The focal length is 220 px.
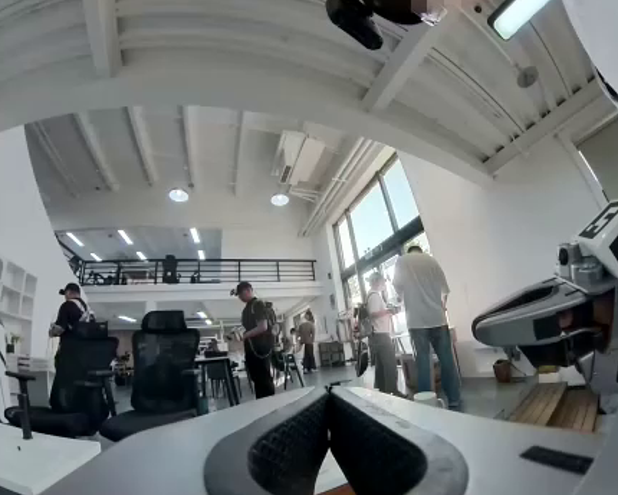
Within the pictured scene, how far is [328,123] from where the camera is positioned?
1639mm

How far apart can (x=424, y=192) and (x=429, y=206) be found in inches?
11.29

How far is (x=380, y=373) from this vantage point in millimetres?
2177

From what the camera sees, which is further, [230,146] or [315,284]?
[315,284]

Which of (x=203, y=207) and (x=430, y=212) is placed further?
(x=203, y=207)

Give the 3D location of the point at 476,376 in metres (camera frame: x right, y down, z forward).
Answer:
(2.325, 1.714, 2.156)

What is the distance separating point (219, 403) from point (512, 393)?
378.2 cm

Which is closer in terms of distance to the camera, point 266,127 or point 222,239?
point 266,127

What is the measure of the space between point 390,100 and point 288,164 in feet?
12.896

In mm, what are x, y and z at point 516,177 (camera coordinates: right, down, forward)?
(2567, -999, 2053)

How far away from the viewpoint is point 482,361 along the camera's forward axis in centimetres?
214.4

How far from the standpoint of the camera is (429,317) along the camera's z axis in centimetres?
183.6

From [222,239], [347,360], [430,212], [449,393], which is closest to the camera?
[449,393]

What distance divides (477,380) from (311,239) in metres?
6.719

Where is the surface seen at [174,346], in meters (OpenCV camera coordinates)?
(-0.991, 0.678, 1.342)

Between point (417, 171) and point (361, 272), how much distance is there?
9.710 ft

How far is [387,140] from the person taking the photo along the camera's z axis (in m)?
1.823

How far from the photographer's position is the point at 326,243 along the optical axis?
22.811ft

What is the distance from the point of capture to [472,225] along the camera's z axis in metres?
2.629

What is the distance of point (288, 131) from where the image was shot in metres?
4.923

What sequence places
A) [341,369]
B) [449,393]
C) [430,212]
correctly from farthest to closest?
[341,369] → [430,212] → [449,393]

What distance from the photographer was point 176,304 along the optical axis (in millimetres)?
5916

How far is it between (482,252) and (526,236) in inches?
24.97
